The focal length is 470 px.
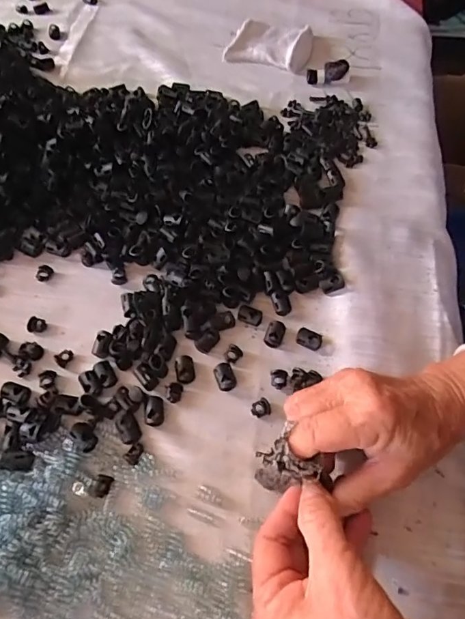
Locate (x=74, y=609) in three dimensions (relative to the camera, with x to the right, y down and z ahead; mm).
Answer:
(-93, 175, 290)

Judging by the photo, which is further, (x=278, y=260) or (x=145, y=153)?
(x=145, y=153)

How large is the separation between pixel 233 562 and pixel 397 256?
263 mm

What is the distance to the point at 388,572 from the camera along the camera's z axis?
28.8 centimetres

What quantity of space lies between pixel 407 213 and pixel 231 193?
0.16 meters

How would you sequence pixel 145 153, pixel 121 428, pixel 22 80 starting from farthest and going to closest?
pixel 22 80 > pixel 145 153 > pixel 121 428

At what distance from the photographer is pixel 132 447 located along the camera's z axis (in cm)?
33.3

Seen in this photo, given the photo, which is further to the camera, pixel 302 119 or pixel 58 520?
pixel 302 119

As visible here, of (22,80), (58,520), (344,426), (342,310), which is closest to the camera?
(344,426)

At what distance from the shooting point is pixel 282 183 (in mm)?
427

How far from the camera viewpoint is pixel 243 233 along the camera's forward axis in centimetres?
40.4

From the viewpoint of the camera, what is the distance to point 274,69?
50.3cm

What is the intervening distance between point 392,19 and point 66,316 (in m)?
0.47

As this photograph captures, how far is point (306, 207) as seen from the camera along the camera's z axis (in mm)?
415

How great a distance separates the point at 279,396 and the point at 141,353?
0.11 metres

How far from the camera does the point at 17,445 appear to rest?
13.10 inches

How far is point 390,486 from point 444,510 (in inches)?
2.30

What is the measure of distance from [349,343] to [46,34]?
527 mm

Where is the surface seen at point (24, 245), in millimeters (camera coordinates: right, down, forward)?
(-184, -58, 415)

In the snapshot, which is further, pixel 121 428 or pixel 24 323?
pixel 24 323

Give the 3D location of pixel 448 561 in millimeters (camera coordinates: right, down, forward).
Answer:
(132, 152, 292)

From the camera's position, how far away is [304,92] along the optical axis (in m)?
0.48

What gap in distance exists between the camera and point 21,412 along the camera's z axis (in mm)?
341
